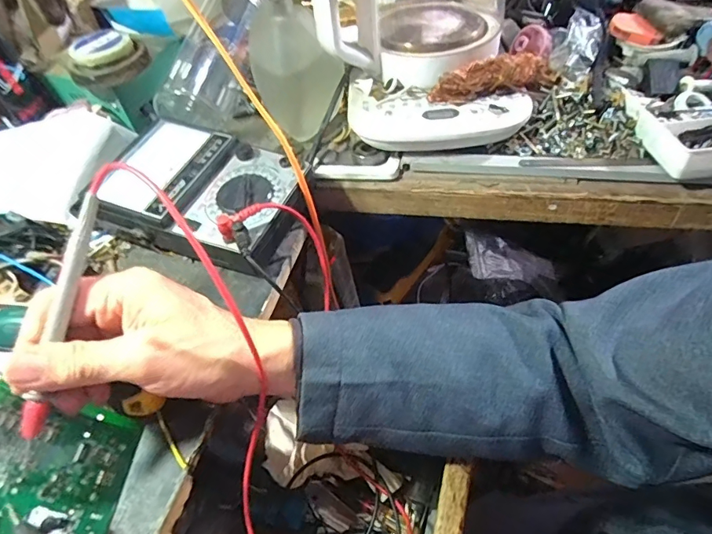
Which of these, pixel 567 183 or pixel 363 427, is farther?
pixel 567 183

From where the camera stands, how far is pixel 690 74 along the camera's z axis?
0.39 meters

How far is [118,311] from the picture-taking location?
0.847 feet

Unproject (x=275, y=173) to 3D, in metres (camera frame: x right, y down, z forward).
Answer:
(-0.068, -0.080, 0.392)

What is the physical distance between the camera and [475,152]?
407mm

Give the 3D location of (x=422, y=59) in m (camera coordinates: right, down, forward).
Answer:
(0.063, -0.195, 0.424)

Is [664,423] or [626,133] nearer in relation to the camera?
[664,423]

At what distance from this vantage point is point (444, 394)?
11.59 inches

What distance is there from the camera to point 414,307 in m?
0.33

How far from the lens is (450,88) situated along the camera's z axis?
0.41m

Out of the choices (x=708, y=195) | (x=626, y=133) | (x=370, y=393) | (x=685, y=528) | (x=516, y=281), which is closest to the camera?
(x=370, y=393)

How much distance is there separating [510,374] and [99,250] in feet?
1.19

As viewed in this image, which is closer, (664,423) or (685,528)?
(664,423)

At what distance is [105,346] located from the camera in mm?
247

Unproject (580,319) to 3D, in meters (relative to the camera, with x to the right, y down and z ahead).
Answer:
(0.158, 0.037, 0.312)

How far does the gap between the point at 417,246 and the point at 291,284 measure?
366 mm

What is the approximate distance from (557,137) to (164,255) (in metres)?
0.36

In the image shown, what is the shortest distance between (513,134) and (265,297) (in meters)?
0.26

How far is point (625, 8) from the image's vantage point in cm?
44.0

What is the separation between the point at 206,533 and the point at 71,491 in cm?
18.1

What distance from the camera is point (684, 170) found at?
33.8 centimetres

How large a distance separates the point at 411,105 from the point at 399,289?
38.1cm

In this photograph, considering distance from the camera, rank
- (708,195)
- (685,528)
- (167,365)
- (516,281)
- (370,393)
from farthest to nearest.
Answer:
1. (516,281)
2. (685,528)
3. (708,195)
4. (370,393)
5. (167,365)
